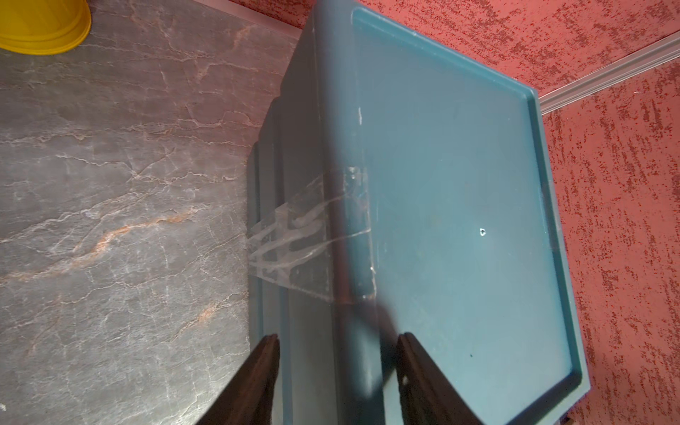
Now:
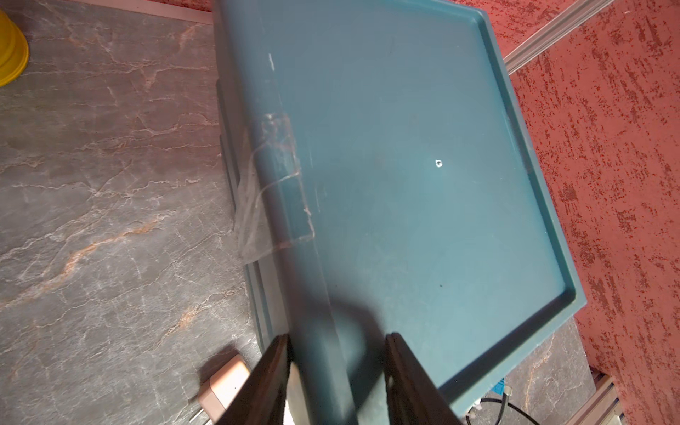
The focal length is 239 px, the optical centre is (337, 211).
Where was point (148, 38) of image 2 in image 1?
[205, 30]
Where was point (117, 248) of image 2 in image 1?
[149, 234]
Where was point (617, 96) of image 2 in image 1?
[616, 165]
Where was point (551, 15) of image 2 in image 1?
[569, 79]
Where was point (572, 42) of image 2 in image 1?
[583, 107]
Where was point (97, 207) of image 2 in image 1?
[136, 189]
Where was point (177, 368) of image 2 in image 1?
[191, 362]
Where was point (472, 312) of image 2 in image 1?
[517, 364]
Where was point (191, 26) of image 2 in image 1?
[247, 26]
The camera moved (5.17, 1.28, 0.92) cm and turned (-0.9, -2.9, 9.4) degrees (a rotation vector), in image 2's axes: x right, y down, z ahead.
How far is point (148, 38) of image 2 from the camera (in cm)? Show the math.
Same point in image 1: (205, 30)
Lens distortion: small, but non-square pixels can throw off triangulation
Depth by eye ≈ 29.2 cm
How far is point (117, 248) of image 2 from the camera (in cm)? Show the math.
Same point in image 1: (149, 234)
Lens distortion: small
Corrected for the turn = (149, 234) rotated by (0.9, 2.9, -9.4) degrees = (174, 258)
Disparity in x = 174 − 117 = 57 px
Pixels from centre = 174 − 337 = -163 px
Depth = (focal length × move right − pixels from centre × move ahead) / disparity = (239 × 5.17 − (-163) × 0.92) / 57 = (1235.63 − (-149.96)) / 57 = 1385.59 / 57 = 24.3 cm
